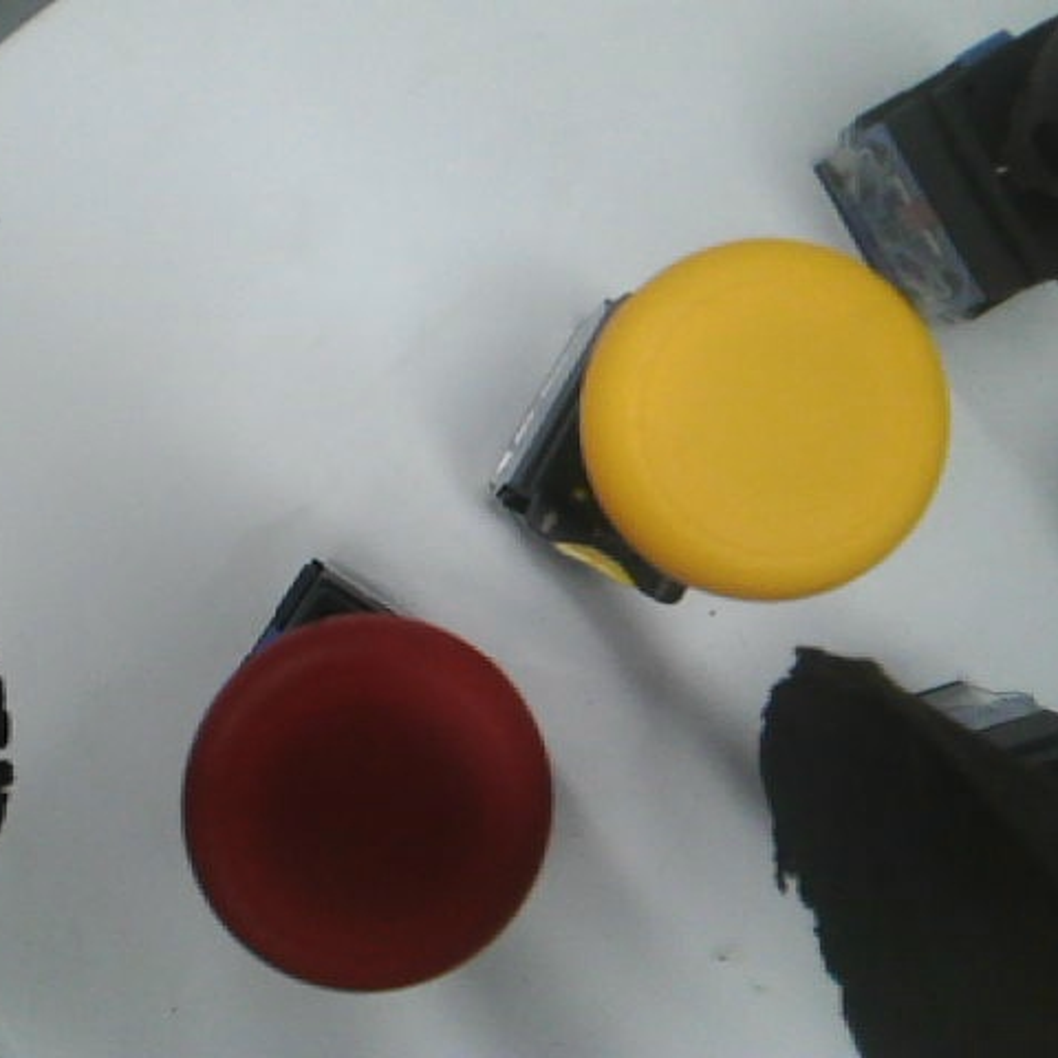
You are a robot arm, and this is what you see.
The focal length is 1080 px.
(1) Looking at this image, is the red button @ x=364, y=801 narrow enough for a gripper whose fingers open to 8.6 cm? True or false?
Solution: True.
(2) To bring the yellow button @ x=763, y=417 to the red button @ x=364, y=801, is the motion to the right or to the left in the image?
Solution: left
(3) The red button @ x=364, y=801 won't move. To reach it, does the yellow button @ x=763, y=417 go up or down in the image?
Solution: down
